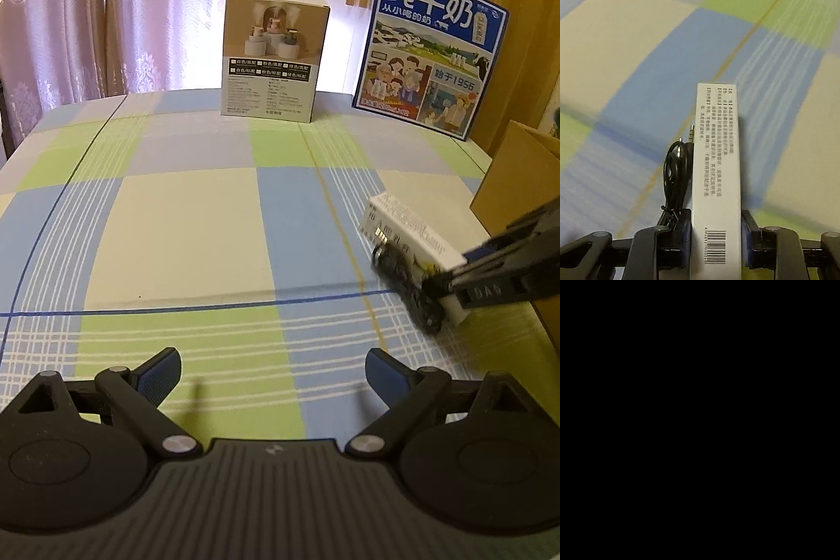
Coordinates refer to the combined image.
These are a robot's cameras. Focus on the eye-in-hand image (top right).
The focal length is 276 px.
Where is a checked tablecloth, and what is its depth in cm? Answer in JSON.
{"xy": [607, 63], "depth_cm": 22.7}
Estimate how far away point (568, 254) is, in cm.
7.2
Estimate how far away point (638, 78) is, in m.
0.220
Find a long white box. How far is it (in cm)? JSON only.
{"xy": [716, 176], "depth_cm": 13.2}
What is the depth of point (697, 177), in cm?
13.1
